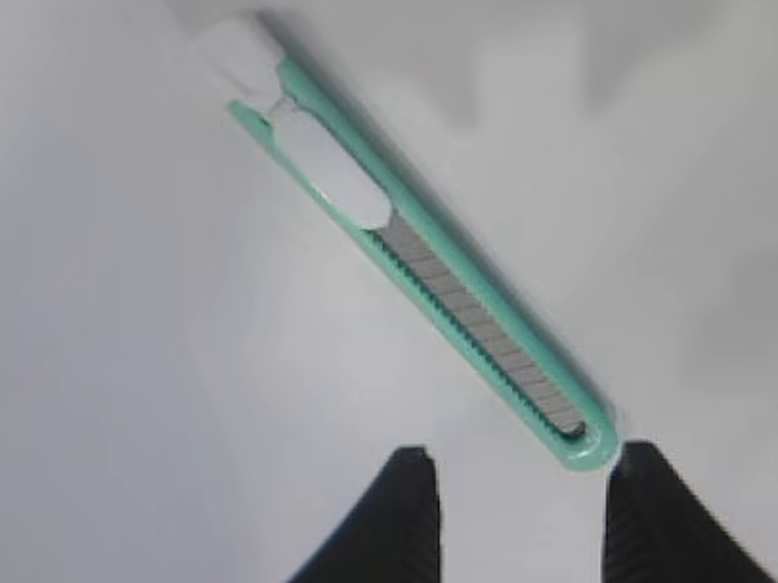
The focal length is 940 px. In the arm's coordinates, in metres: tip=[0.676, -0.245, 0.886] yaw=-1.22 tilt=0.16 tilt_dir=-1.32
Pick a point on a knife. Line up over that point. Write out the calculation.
Knife: pixel (419, 262)
Spot straight below the gripper: (449, 229)
Error right in the image ≈ -0.007 m
Error up in the image ≈ -0.007 m
Image right, in the arm's axes = (cos(yaw), sin(yaw)) = (cos(-1.22), sin(-1.22)) = (0.344, -0.939)
Image up, in the arm's axes = (-sin(yaw), cos(yaw)) = (0.939, 0.344)
Move = error right * image right + error up * image up = -0.007 * (0.344, -0.939) + (-0.007) * (0.939, 0.344) = (-0.009, 0.004) m
Goal = tip + move = (0.676, -0.245) + (-0.009, 0.004) = (0.667, -0.241) m
Distance to move = sqrt((-0.009)^2 + 0.004^2) = 0.010 m
Lined up to begin with (within 0.02 m)? 0.010 < 0.02, so yes
